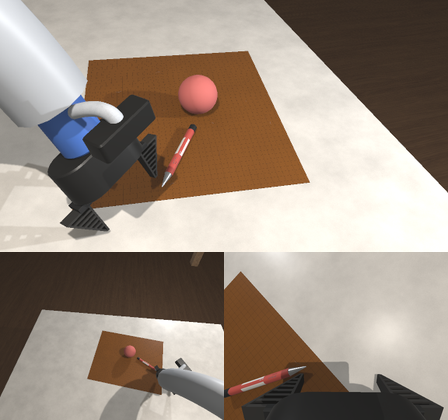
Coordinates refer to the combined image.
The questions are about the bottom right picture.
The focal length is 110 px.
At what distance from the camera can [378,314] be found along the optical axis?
0.446ft

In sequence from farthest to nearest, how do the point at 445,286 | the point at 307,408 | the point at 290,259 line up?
the point at 290,259, the point at 445,286, the point at 307,408

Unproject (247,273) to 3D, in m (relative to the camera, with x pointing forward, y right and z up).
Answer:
(0.181, -0.140, 0.100)

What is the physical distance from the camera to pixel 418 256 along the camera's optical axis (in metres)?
0.136

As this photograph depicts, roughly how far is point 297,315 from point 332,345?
64 mm

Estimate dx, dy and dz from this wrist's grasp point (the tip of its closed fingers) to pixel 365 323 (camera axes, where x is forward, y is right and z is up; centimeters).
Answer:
(1.5, 3.1, 6.0)

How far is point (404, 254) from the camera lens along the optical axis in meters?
0.139

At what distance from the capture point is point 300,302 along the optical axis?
0.157 m

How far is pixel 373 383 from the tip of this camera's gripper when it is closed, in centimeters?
3.8

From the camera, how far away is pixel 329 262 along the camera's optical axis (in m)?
0.157

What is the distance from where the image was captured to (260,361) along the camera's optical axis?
0.515ft

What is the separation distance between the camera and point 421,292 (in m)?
0.130

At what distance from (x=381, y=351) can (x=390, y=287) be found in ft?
0.252

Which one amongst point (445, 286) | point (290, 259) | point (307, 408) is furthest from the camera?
point (290, 259)

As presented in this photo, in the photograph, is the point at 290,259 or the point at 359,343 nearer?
the point at 359,343

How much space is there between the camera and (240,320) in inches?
6.76

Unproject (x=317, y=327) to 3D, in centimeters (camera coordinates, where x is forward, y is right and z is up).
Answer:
(14.8, -2.4, 1.1)

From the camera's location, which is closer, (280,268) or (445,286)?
(445,286)

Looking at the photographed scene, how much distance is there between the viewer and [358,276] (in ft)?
0.481

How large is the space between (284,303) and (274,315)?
22 mm

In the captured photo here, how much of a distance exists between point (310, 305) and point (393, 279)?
0.110 meters

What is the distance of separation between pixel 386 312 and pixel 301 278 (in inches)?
4.87

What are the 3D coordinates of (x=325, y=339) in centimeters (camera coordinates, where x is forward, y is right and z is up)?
(14.4, -1.3, -0.4)

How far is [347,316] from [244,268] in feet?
0.611

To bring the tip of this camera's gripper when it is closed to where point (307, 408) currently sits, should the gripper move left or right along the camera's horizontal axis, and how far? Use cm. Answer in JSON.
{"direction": "left", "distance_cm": 1.9}
